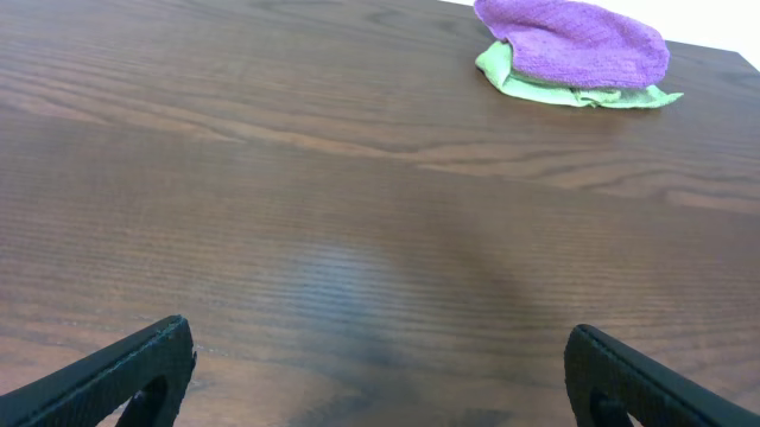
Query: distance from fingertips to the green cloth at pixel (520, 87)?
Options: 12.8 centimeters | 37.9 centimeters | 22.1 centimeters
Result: 37.9 centimeters
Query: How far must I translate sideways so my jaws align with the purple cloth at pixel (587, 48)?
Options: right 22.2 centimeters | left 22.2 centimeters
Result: right 22.2 centimeters
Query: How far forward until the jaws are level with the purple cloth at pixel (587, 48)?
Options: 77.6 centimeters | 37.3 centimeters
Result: 37.3 centimeters
